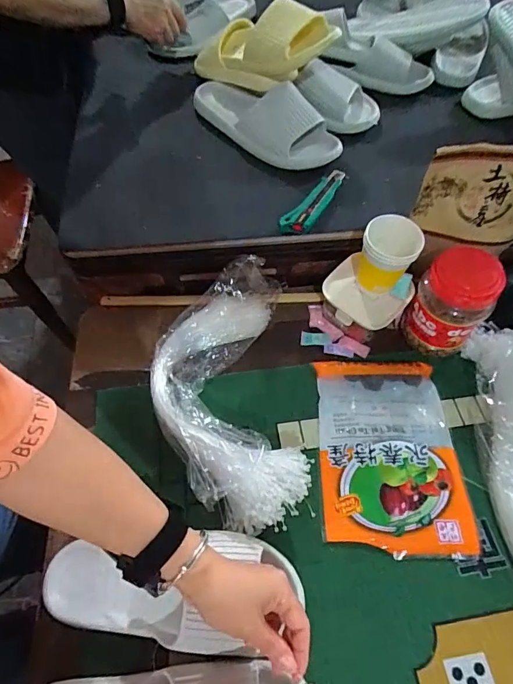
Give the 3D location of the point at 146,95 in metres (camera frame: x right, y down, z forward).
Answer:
(-0.193, -0.434, 0.725)

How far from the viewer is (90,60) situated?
702mm

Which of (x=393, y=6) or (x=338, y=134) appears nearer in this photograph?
(x=338, y=134)

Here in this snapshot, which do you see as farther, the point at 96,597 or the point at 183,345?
the point at 183,345

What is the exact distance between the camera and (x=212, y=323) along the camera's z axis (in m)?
0.57

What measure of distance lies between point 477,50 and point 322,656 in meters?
1.08

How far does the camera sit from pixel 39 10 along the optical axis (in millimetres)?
589

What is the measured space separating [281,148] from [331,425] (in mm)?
446

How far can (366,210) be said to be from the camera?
2.004ft

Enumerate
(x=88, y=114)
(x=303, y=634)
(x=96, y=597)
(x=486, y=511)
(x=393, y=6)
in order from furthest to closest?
(x=393, y=6)
(x=88, y=114)
(x=486, y=511)
(x=96, y=597)
(x=303, y=634)

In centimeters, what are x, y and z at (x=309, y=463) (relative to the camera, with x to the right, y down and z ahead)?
(6.1, 13.9, 47.1)

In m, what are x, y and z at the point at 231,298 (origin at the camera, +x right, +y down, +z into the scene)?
(-0.035, -0.062, 0.587)

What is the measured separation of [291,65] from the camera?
25.70 inches

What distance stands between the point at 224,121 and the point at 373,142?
26.2 centimetres

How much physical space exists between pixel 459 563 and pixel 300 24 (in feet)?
2.52

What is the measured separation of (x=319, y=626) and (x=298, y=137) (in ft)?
2.19

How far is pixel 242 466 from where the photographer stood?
45.4cm

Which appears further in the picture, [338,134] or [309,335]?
[338,134]

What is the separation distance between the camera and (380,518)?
483 mm

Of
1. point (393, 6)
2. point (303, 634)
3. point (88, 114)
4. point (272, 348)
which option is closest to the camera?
point (303, 634)

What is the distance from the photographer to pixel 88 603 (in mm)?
414

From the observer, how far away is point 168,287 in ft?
2.13

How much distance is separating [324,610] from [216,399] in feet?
0.89
